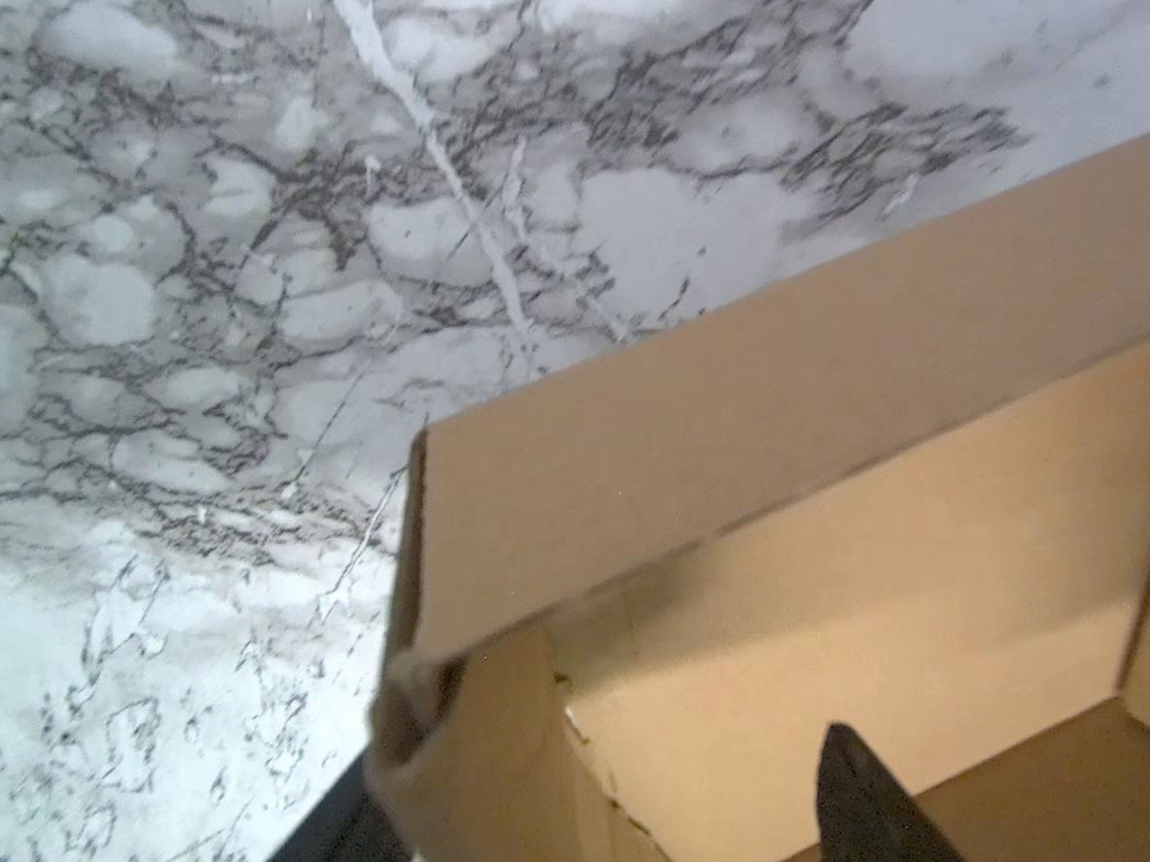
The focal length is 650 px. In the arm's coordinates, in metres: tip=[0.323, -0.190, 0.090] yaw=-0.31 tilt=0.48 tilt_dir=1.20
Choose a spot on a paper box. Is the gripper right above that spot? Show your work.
Paper box: pixel (650, 625)
Spot straight below the gripper: (598, 673)
Gap right in the image: about 0.010 m
Gap up in the image: about 0.008 m
Image right, in the arm's axes = (cos(yaw), sin(yaw)) = (cos(-0.31), sin(-0.31)) = (0.952, -0.305)
Image up, in the arm's axes = (-sin(yaw), cos(yaw)) = (0.305, 0.952)
Move = gap right * image right + gap up * image up = 0.010 * (0.952, -0.305) + 0.008 * (0.305, 0.952) = (0.012, 0.005) m
Target = tip + move = (0.323, -0.190) + (0.012, 0.005) = (0.335, -0.185) m
Length of the move = sqrt(0.012^2 + 0.005^2) = 0.013 m
Lined up (within 0.02 m)? 0.013 < 0.02, so yes
